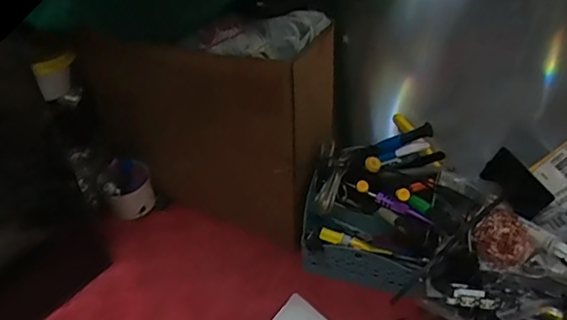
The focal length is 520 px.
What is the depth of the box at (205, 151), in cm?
61.7
